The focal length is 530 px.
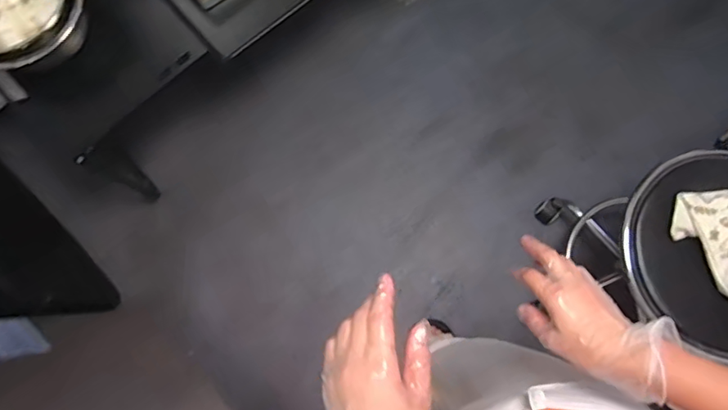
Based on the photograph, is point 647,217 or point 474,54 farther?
point 474,54

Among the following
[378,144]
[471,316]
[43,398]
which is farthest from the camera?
[378,144]

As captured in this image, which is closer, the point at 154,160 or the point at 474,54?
the point at 154,160

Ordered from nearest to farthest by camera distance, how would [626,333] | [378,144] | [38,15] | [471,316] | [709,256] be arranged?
[626,333] < [709,256] < [38,15] < [471,316] < [378,144]

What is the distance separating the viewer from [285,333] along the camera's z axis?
4.771ft

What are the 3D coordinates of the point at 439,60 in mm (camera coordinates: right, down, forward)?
(244, -462, 1635)

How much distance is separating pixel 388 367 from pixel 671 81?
1.601 metres

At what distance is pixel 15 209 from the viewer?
1313mm

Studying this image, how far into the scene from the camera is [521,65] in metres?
1.655

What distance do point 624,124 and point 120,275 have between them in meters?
1.495

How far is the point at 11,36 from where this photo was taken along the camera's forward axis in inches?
40.08

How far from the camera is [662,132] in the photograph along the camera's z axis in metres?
1.533

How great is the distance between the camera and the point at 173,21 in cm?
111.5

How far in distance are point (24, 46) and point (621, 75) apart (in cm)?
158.5

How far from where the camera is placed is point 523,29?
167.2 centimetres

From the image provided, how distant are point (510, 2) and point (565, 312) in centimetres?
145.5

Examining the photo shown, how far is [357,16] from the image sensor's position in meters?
1.583

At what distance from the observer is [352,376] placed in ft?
1.275

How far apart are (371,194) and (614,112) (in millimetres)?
800

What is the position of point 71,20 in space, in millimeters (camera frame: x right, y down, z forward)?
(-564, -362, 1049)

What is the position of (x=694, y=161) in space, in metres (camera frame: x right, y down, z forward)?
(0.616, -0.081, 0.931)

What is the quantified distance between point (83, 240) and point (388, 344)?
48.64 inches

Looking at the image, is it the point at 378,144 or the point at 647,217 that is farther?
the point at 378,144
